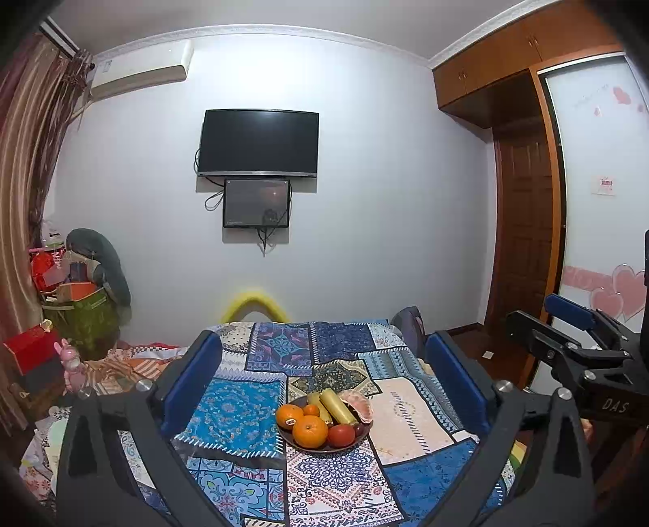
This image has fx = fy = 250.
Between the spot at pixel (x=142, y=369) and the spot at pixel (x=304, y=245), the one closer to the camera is the spot at pixel (x=142, y=369).
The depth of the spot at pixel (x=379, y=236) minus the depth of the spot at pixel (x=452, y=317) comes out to -0.33 m.
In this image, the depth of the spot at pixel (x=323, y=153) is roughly 1.51 m.
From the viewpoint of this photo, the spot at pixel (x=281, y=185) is 1.40 m away.
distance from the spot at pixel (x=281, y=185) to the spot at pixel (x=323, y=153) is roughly 0.37 m
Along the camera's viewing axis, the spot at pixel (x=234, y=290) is 1.49 m out.
